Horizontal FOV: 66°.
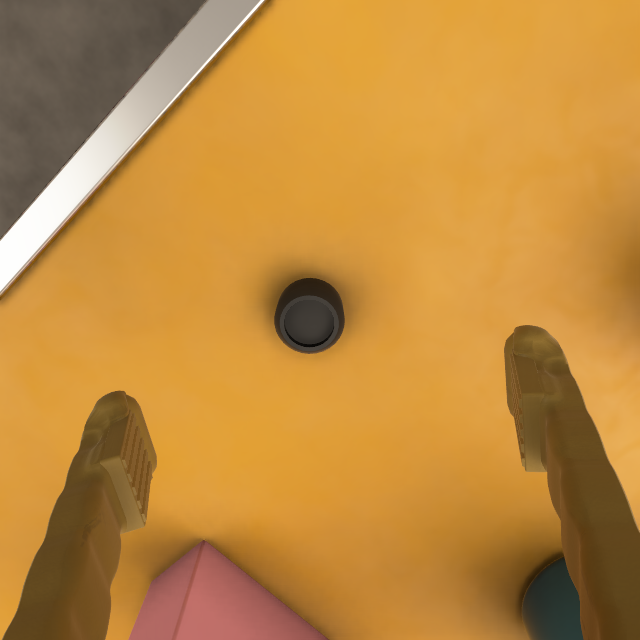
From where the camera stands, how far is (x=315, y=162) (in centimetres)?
23.1

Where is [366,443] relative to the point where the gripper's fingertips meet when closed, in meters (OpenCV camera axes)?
(0.025, 0.042, 0.105)

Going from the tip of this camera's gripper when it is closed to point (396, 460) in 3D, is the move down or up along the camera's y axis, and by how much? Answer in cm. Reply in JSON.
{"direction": "down", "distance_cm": 5.3}

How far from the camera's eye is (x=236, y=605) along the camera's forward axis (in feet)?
0.930

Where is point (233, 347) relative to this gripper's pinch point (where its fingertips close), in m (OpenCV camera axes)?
(-0.047, -0.013, 0.087)

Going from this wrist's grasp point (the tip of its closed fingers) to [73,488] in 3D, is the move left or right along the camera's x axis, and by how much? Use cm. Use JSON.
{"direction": "left", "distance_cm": 6.6}

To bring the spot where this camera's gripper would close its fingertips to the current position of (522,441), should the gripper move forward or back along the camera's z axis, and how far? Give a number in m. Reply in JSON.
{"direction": "back", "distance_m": 0.037}

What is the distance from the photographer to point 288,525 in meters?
0.298

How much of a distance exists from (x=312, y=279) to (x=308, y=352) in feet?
0.120

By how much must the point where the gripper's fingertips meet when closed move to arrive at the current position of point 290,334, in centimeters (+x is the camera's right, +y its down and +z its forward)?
(-1.5, -2.1, 6.5)

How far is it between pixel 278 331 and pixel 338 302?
3.2cm

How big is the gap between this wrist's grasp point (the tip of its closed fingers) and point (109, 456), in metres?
0.071

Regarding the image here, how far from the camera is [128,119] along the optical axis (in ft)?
0.728

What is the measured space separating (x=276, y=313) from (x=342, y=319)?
0.104 ft

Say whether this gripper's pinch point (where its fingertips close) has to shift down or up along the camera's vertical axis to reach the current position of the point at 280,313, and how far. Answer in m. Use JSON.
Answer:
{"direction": "up", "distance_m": 0.031}

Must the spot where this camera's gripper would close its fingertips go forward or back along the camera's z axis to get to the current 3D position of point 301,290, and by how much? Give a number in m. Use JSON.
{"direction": "forward", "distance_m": 0.057}

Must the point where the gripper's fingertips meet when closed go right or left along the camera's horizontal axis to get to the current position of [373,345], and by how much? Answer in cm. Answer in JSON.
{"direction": "right", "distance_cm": 2.7}

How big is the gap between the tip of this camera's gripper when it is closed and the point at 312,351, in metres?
0.065

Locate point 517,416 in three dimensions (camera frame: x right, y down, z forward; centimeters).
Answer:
(5.7, 2.8, 14.3)

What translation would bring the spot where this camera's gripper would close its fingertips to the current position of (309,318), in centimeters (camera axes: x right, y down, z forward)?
(-0.6, -2.9, 6.2)
